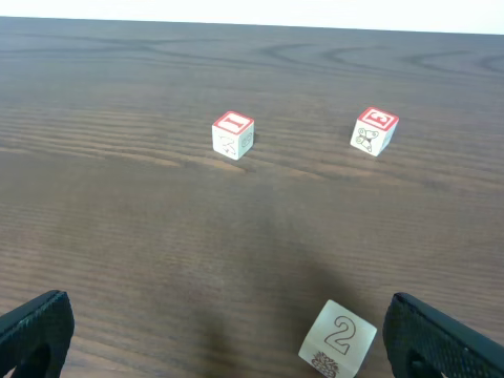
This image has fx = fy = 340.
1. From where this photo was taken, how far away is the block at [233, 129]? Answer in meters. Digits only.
0.314
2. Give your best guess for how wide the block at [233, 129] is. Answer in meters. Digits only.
0.039
